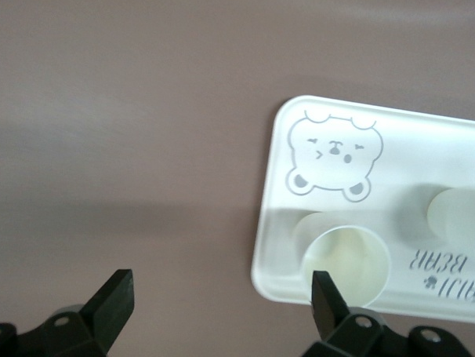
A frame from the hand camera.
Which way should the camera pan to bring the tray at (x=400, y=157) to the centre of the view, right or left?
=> Right
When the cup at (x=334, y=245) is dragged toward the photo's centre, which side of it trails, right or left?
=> Right
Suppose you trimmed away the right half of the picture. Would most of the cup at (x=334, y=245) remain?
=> No
